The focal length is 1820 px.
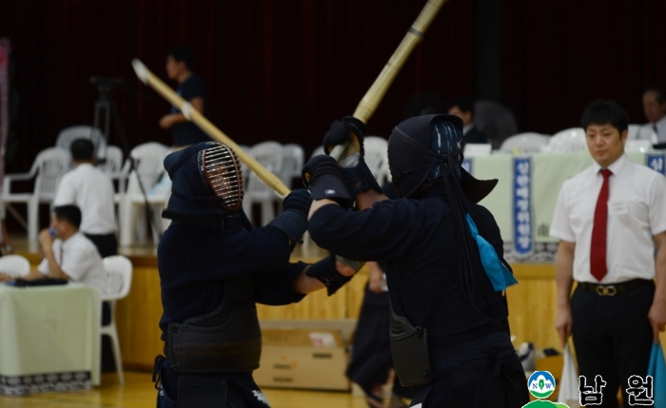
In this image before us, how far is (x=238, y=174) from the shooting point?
19.4 feet

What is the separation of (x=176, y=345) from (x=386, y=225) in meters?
1.01

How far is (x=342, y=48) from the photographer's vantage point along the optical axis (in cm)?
2132

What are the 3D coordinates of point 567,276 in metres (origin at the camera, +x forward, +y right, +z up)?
(8.74, 1.12, -0.35)

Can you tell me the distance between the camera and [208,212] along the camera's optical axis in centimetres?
585

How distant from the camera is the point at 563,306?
8.64 m

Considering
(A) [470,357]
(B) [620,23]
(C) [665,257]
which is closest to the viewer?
(A) [470,357]

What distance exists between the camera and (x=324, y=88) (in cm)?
2159

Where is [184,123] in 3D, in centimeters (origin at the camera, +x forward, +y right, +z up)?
(1616, -132, 72)

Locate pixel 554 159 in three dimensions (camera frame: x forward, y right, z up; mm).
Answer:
(12723, 1544, 312)

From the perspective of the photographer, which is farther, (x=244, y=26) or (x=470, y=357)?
(x=244, y=26)

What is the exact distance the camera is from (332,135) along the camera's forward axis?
5926mm

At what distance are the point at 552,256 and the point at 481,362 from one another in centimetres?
753

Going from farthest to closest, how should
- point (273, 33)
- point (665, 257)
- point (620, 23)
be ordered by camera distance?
point (273, 33) > point (620, 23) > point (665, 257)

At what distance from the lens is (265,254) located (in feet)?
19.1

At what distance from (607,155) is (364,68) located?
12.7 meters

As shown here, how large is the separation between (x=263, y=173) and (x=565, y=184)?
205 cm

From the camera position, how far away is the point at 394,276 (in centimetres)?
556

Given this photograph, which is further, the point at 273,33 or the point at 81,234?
the point at 273,33

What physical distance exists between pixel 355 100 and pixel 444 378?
16.0 m

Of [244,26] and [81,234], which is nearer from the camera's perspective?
[81,234]

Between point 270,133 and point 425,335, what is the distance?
1698 centimetres

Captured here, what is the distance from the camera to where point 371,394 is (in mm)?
12143
